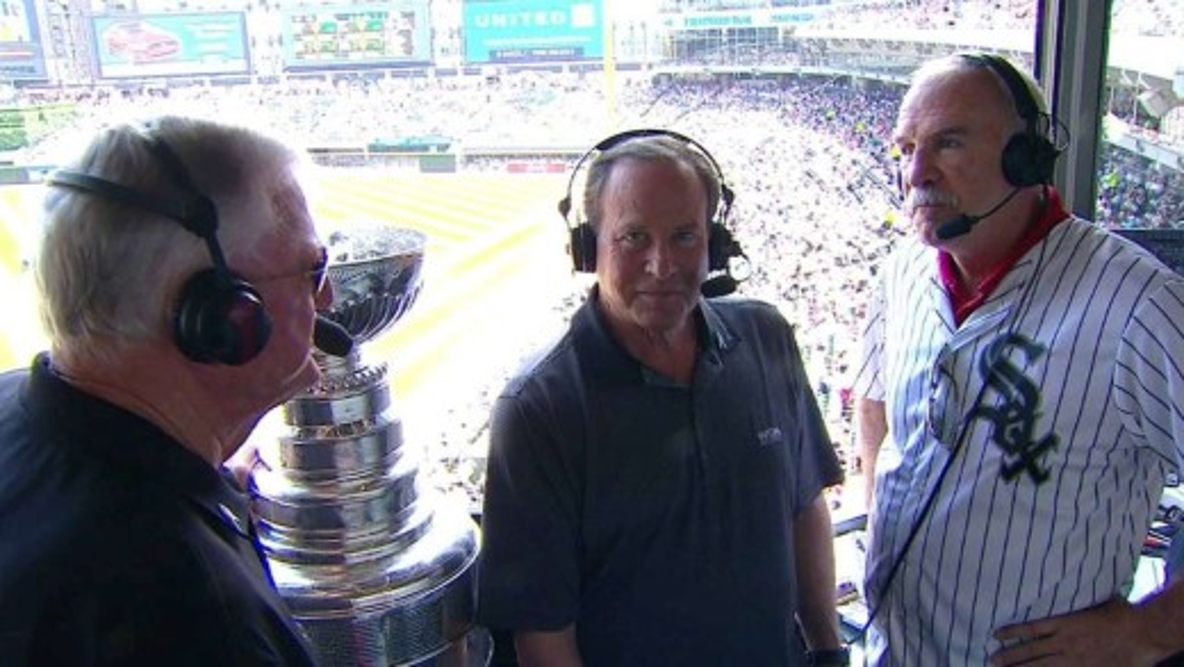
I need the length of the silver trophy.
1. 3 feet
2. 5 feet
1. 3 feet

Estimate the camera's range to the silver trophy.
1. 4 feet
2. 8 feet
2. 8 feet

